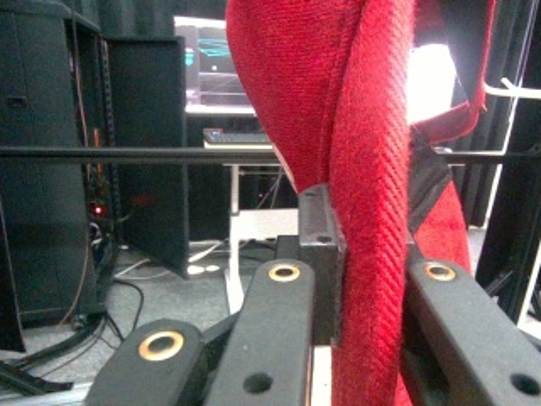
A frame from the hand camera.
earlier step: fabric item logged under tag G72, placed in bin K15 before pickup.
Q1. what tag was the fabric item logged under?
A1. the fabric item was logged under tag G72.

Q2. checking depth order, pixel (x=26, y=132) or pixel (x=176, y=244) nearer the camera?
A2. pixel (x=26, y=132)

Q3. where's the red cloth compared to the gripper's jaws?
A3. between the jaws

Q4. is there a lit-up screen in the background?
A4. yes, there is

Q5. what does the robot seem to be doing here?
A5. it seems to be holding up a piece of red fabric with its gripper.

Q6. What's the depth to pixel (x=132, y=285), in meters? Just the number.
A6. 1.74

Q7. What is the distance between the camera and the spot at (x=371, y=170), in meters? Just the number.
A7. 0.08

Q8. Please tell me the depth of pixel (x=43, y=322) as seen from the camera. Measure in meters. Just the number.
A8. 1.41

